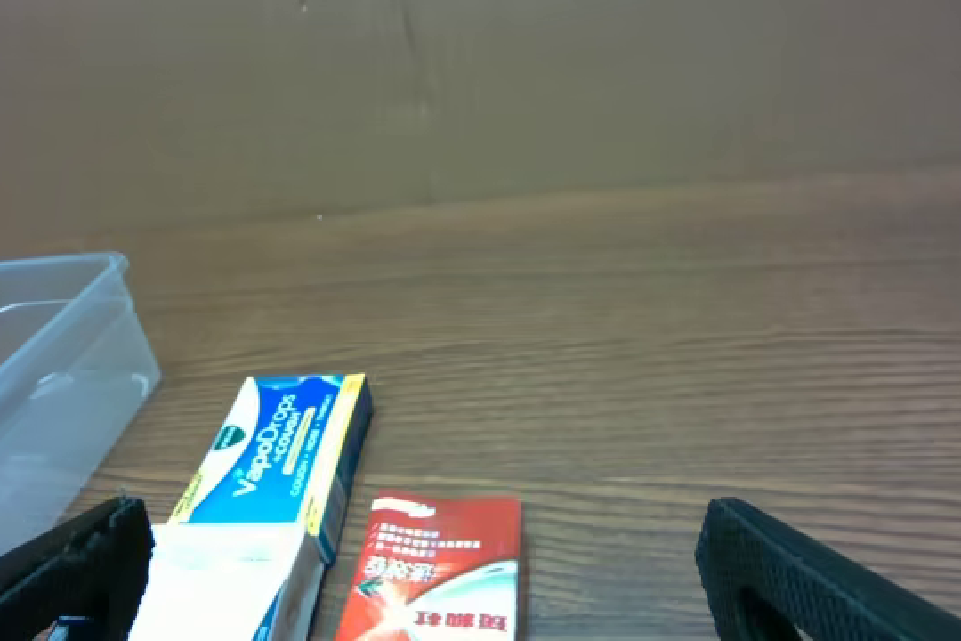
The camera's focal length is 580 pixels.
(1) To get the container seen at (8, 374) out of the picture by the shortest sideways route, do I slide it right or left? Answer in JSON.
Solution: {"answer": "left"}
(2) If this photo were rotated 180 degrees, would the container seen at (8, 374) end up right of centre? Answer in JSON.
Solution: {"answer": "yes"}
